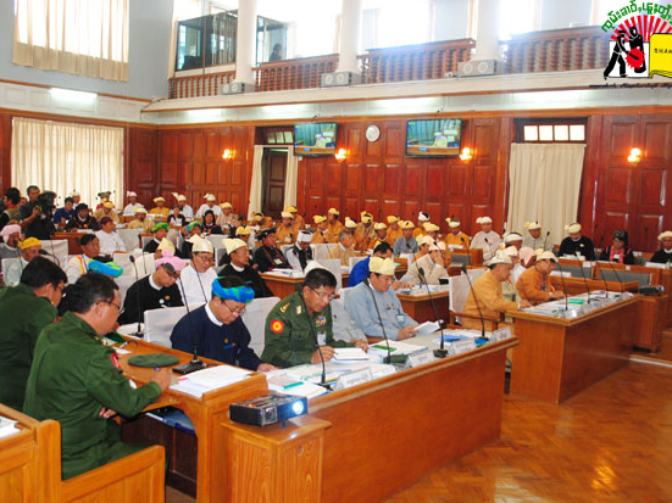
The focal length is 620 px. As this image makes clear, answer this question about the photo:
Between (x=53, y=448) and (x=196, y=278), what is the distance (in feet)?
12.2

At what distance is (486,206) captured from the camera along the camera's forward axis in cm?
1162

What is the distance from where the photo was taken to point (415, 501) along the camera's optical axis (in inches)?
131

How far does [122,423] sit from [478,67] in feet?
31.7

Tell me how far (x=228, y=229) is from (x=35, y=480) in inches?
364

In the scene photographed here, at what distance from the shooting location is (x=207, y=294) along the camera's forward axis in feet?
18.0

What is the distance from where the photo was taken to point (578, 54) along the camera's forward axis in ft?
33.8

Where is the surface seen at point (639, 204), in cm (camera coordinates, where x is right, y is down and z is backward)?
(490, -77, -1020)

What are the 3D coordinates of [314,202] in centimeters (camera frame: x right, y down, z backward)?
(-50, -110, -1403)

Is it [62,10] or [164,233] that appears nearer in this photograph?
[164,233]

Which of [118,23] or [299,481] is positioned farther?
[118,23]

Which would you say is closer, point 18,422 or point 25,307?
point 18,422

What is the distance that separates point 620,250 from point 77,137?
1254 cm

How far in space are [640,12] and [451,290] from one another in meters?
7.77

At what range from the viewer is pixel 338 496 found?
2.92 metres

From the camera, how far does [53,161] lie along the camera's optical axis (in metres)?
15.0

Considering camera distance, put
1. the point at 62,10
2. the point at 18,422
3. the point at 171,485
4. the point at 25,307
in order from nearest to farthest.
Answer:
the point at 18,422, the point at 25,307, the point at 171,485, the point at 62,10

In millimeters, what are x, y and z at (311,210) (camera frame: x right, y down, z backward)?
(-553, -937, -14100)

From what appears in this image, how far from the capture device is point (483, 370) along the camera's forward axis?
402 centimetres

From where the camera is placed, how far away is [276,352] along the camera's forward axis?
3.59 metres

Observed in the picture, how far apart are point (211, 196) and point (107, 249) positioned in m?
5.78

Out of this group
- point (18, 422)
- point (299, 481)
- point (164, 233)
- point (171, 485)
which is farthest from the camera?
point (164, 233)

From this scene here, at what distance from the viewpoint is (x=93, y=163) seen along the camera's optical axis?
621 inches
